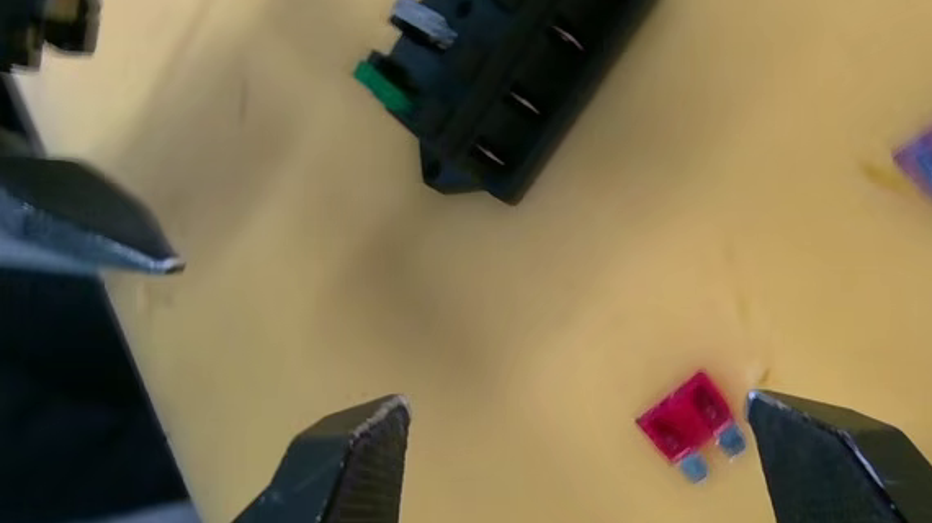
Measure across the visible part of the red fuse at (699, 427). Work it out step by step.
Actual size: about 1.8 cm
Endpoints: (664, 454), (728, 406)
Size in the image = sqrt((728 - 664)^2 + (454 - 406)^2) = 80 px
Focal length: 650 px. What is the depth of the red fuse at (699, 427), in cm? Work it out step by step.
Distance from the camera = focal length * actual size / size in the image = 650 * 1.8 / 80 = 14.6 cm
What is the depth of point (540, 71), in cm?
15.8
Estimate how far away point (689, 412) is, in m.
0.143
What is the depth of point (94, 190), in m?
0.157
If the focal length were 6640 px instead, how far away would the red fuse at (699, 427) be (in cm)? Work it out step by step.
Distance from the camera = focal length * actual size / size in the image = 6640 * 1.8 / 80 = 149.4 cm
